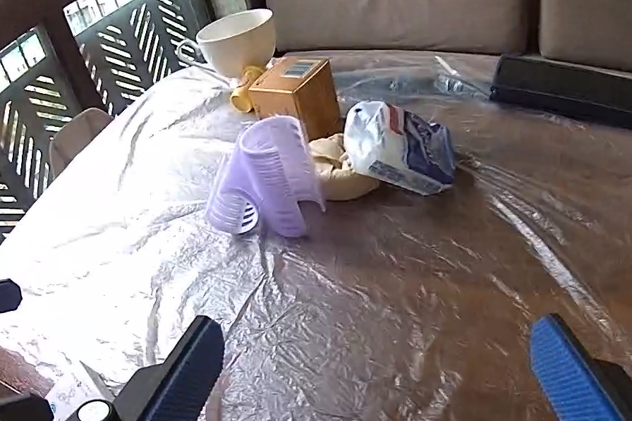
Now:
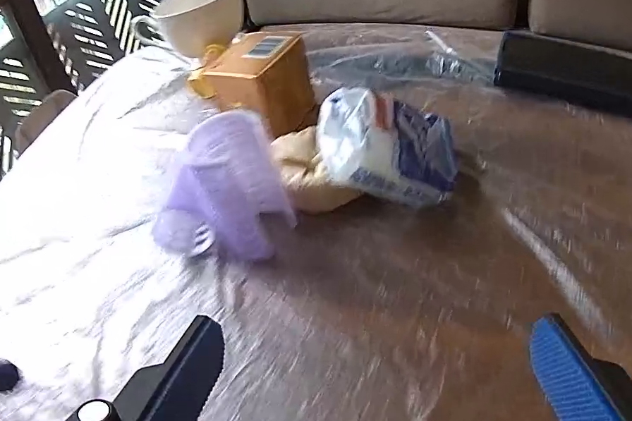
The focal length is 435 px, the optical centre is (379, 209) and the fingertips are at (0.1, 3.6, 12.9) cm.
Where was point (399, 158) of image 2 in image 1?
[407, 155]
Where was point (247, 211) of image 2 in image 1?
[288, 196]
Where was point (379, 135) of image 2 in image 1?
[392, 137]
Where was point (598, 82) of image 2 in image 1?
[580, 95]
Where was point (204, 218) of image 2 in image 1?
[252, 201]
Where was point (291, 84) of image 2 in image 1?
[321, 101]
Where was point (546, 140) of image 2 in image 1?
[531, 144]
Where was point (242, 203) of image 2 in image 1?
[285, 188]
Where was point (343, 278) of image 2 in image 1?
[361, 249]
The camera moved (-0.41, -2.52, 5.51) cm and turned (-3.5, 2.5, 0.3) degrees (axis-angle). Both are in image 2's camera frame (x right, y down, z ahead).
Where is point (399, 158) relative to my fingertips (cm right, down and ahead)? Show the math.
In image 1: (407, 155)
Lens distortion: small
Without the rotation = (407, 155) rotated by (3.5, -2.5, -0.3) degrees = (388, 128)
Shift in y = 128 - 158 = -30 px
Pixels from centre = 128 - 209 = -81 px
Depth = (focal length * move down - pixels from centre * move ahead) / shift = (435 * (-2.52) - (-81) * 5.51) / (-30) = (-1096.2 - (-446.31)) / (-30) = -649.89 / (-30) = 21.7 cm
Right of the camera = (x - centre x) * depth / focal length = (399 - 379) * 21.7 / 435 = 1.0 cm
Down from the camera = (y - centre y) * depth / focal length = (158 - 209) * 21.7 / 435 = -2.5 cm
From the fingertips = (right, down, depth) - fingertips = (1.0, -2.5, 21.7) - (0.1, 3.6, 12.9) = (0.9, -6.1, 8.8) cm
Between the fingers? no
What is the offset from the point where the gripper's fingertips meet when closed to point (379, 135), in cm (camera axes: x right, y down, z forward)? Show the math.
In image 1: (392, 137)
Lens distortion: small
Without the rotation = (392, 137) rotated by (3.5, -2.5, -0.3) degrees = (373, 109)
Shift in y = 109 - 135 = -26 px
Pixels from centre = 109 - 209 = -100 px
Depth = (focal length * move down - pixels from centre * move ahead) / shift = (435 * (-2.52) - (-100) * 5.51) / (-26) = (-1096.2 - (-551)) / (-26) = -545.2 / (-26) = 21.0 cm
Right of the camera = (x - centre x) * depth / focal length = (379 - 379) * 21.0 / 435 = 0.0 cm
Down from the camera = (y - centre y) * depth / focal length = (135 - 209) * 21.0 / 435 = -3.6 cm
From the fingertips = (right, down, depth) - fingertips = (0.0, -3.6, 21.0) - (0.1, 3.6, 12.9) = (-0.1, -7.2, 8.1) cm
Between the fingers? no
